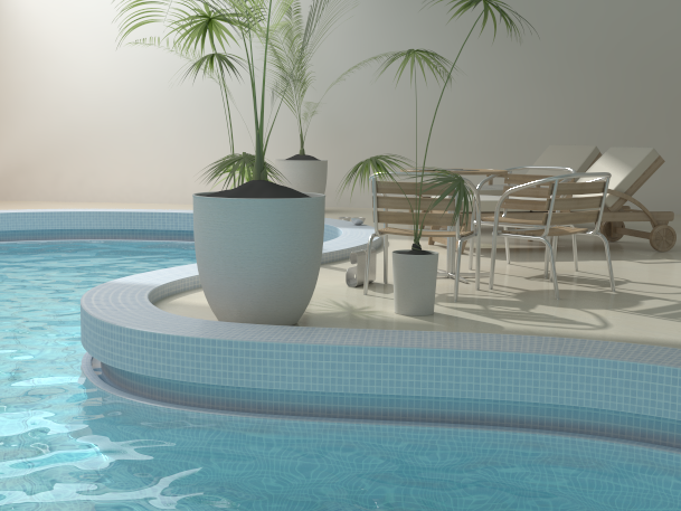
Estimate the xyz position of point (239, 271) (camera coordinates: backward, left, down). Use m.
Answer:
(-4.65, 0.47, 0.07)

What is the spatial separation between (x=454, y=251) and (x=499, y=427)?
2.65 metres

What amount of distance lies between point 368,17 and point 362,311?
827cm

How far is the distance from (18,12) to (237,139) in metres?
3.57

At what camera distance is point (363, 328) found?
489 centimetres

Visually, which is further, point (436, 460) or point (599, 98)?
point (599, 98)

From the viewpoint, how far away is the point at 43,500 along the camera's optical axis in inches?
126

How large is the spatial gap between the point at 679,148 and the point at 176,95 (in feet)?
21.4

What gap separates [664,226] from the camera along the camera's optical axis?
8.41 m

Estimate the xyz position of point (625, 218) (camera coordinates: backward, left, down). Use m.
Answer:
(-8.39, -2.36, -0.31)

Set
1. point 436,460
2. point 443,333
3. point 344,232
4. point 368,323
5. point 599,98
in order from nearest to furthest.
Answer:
point 436,460
point 443,333
point 368,323
point 344,232
point 599,98

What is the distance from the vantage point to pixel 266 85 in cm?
1317

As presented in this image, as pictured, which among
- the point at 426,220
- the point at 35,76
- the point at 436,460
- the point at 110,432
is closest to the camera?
the point at 436,460

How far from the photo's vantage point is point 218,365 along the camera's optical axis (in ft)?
13.8

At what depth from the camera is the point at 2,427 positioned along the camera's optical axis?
3.98 m

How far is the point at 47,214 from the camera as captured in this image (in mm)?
10953

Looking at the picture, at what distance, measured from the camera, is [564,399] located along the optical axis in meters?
4.02

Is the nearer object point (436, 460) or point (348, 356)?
point (436, 460)

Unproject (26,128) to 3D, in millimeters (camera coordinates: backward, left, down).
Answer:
(-13673, 4408, -1789)

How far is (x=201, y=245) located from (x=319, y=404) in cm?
103

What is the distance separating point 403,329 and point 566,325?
33.1 inches

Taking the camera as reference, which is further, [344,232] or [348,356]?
[344,232]

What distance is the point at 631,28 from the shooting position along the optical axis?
1251cm
